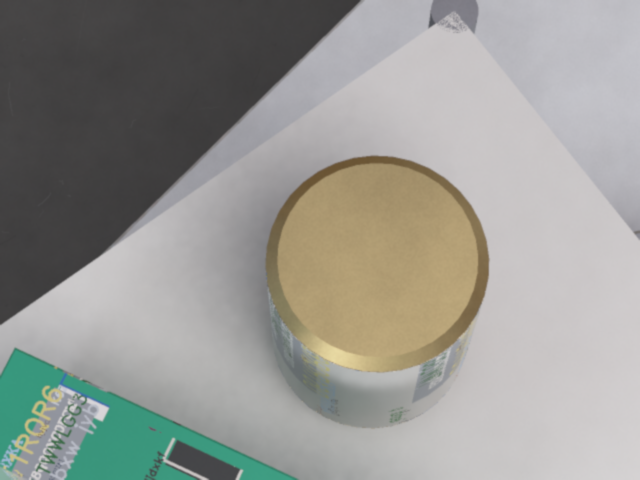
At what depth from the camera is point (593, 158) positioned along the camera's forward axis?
1214 mm

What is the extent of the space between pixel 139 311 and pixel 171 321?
0.042ft

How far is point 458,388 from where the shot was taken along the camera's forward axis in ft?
2.55

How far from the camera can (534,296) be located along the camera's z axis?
786 millimetres

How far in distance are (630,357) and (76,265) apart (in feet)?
4.06

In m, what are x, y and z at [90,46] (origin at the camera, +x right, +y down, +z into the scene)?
(-0.226, -0.190, 2.025)

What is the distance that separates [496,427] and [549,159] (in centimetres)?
10.8

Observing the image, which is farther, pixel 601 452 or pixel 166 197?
pixel 166 197

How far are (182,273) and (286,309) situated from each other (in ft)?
0.40

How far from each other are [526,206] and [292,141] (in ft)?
0.31

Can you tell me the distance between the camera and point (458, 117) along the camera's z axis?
805mm

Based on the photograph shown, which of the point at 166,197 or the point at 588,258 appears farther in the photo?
the point at 166,197

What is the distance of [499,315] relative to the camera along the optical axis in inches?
30.87

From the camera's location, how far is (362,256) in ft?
2.22

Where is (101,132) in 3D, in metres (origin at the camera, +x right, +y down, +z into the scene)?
(-0.212, -0.105, 2.002)

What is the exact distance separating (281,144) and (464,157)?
0.07 m

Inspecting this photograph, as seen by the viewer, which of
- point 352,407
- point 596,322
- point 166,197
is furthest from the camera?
point 166,197

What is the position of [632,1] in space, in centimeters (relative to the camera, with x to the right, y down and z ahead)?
(18.8, -14.4, 124.1)

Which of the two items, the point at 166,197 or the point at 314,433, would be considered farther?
the point at 166,197

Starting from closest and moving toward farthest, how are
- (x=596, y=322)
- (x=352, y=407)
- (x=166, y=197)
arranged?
(x=352, y=407) → (x=596, y=322) → (x=166, y=197)

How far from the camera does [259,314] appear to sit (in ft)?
2.57

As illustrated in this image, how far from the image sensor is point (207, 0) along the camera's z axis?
80.26 inches

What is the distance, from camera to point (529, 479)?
30.21 inches
